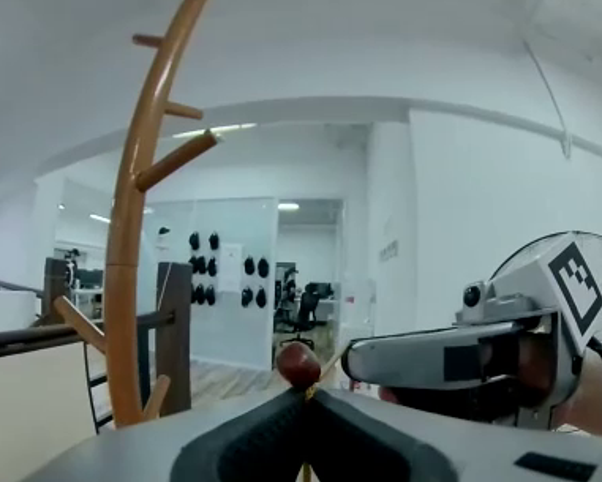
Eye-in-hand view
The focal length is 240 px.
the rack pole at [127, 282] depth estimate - 0.20 metres
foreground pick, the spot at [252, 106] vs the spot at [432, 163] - the spot at [432, 163]
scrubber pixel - not in this picture
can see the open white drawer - no
